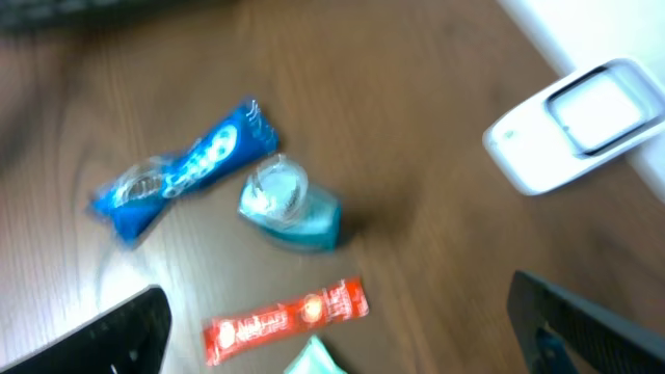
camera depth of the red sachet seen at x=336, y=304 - 332 millimetres
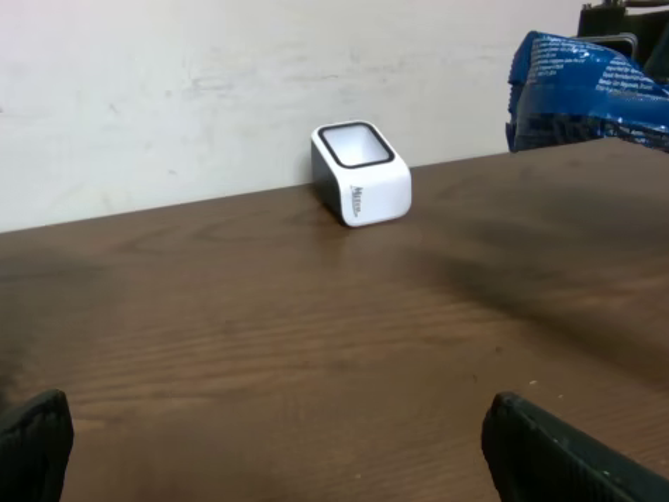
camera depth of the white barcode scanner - 503 millimetres
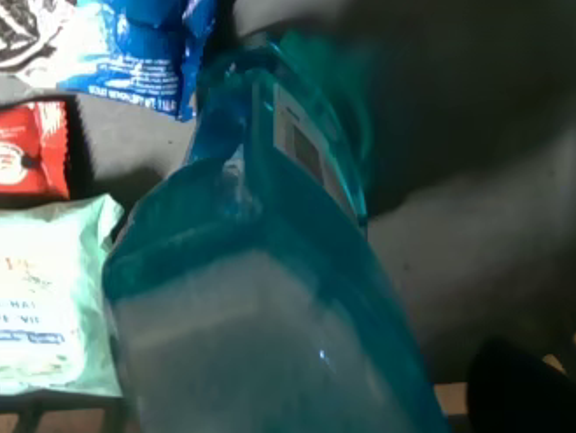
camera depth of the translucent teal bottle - 63 millimetres
